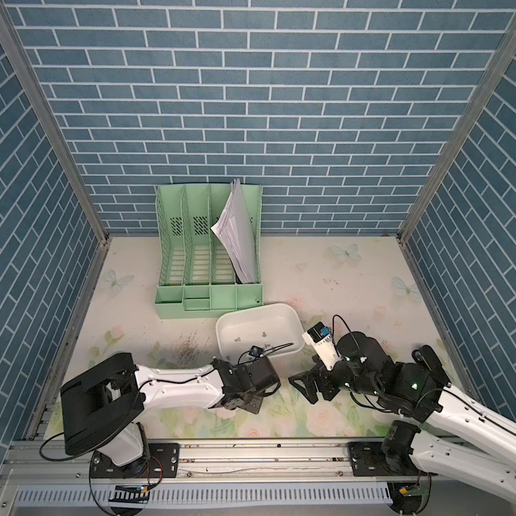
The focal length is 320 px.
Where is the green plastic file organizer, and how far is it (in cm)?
(196, 276), 110.4 cm
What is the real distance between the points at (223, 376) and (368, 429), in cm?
45.4
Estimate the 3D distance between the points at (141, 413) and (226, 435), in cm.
42.8
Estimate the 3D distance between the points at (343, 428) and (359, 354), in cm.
36.8
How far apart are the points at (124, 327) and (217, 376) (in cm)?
50.6
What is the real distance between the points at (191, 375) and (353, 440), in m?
0.49
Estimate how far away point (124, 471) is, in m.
0.65
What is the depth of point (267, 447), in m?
0.78
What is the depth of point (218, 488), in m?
0.72
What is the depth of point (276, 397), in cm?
85.0
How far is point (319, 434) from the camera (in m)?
0.79
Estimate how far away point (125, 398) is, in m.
0.43
